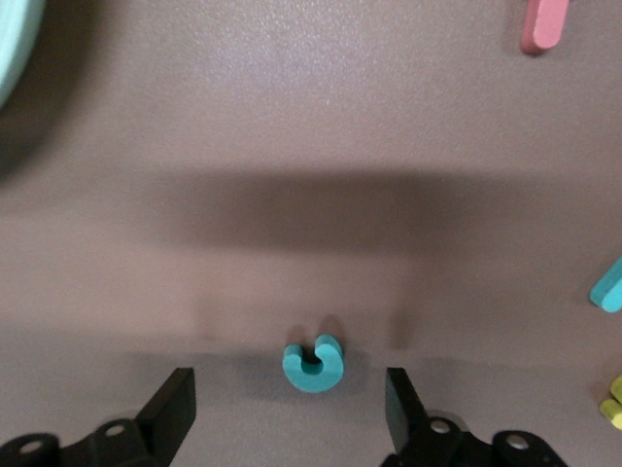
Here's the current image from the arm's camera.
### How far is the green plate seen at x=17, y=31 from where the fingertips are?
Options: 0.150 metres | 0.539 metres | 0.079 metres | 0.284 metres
0.150 metres

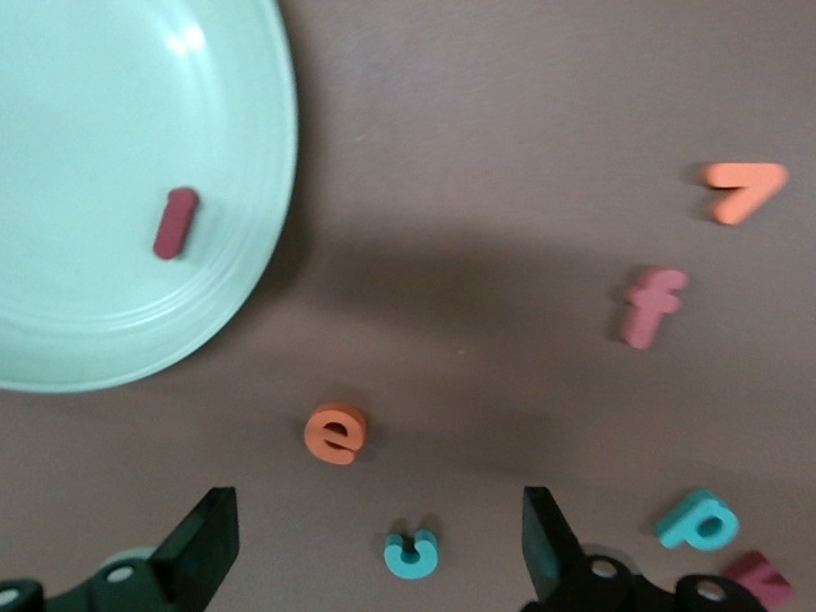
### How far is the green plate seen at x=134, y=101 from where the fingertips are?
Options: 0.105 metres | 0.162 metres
0.162 metres

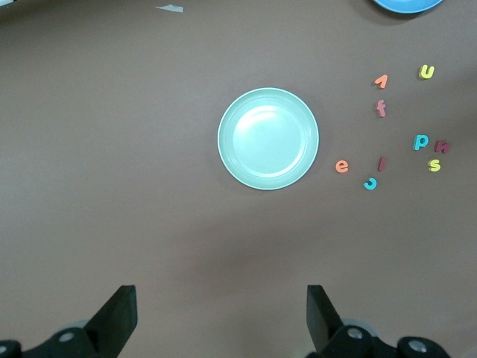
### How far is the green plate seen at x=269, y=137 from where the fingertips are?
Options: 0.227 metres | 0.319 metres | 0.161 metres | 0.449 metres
0.449 metres

